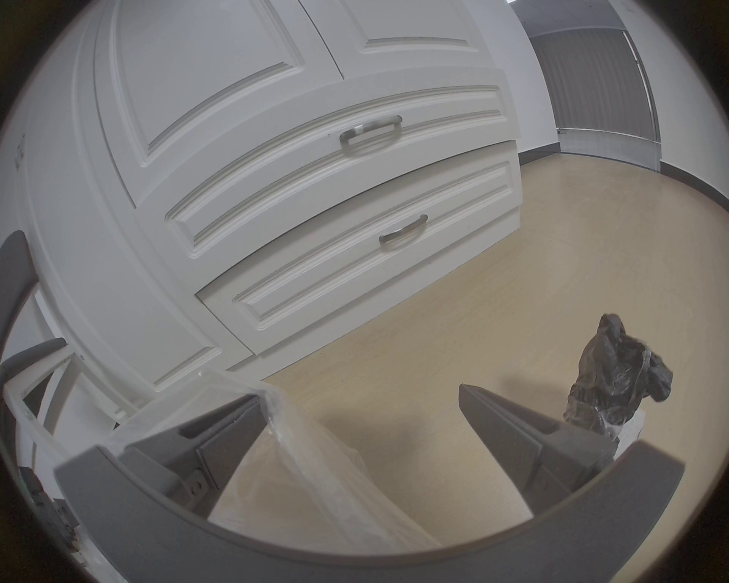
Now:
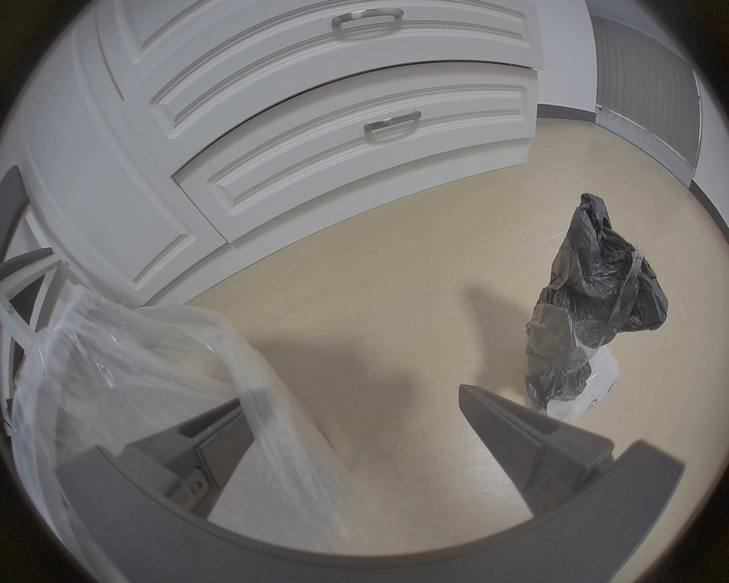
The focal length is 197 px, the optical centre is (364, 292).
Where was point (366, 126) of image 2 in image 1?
[380, 238]
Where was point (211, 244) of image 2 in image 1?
[237, 356]
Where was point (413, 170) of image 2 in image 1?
[425, 266]
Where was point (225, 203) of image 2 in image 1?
[252, 319]
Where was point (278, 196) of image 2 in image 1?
[305, 311]
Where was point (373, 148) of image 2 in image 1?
[389, 256]
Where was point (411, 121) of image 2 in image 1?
[420, 226]
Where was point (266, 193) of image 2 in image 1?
[292, 308]
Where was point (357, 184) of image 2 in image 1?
[377, 289]
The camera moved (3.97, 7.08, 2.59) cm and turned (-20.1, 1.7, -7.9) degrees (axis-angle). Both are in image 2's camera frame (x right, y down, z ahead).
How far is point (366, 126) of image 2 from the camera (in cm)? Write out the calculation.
In image 1: (380, 238)
Lens distortion: too large to triangulate
Depth by eye: about 27.6 cm
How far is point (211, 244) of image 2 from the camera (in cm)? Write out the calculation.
In image 1: (237, 356)
Lens distortion: too large to triangulate
Depth by eye: about 35.7 cm
